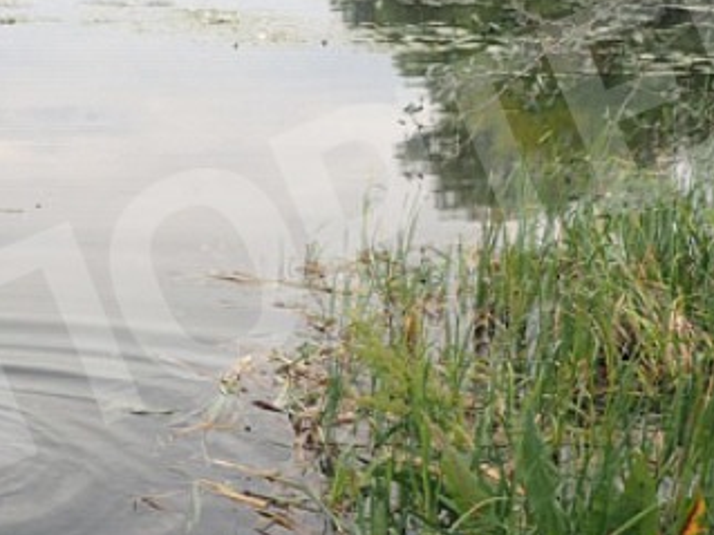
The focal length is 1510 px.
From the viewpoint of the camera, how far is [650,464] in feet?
18.2

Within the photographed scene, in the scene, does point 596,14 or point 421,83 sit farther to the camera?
point 421,83

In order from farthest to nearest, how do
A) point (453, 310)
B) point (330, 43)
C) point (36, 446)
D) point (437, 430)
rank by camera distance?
point (330, 43) → point (453, 310) → point (36, 446) → point (437, 430)

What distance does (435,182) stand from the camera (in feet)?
47.1

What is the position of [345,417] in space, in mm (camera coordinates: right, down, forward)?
(-62, 783, 7922)

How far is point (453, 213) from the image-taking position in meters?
13.0

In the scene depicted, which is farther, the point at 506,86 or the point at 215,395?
the point at 215,395

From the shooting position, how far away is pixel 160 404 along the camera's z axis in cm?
847

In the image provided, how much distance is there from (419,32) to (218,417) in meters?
16.9

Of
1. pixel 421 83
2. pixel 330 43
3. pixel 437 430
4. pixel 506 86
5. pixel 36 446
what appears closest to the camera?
pixel 506 86

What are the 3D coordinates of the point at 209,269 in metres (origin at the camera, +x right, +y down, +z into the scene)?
(-1.12, 0.02, 11.41)

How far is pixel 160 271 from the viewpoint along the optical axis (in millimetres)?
11343

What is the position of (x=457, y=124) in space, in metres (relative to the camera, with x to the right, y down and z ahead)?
(0.98, -1.40, 14.91)

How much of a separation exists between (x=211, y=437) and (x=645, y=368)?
2.26 m

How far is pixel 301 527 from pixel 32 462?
165 centimetres

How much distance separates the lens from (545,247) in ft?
27.7

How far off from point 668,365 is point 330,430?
1.83m

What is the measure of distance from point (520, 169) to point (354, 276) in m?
1.65

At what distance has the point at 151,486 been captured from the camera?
7334mm

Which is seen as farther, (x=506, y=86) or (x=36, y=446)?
(x=36, y=446)

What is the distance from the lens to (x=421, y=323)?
27.5ft

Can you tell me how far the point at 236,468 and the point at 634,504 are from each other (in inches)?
105

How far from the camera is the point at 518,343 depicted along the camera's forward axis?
6.96 m
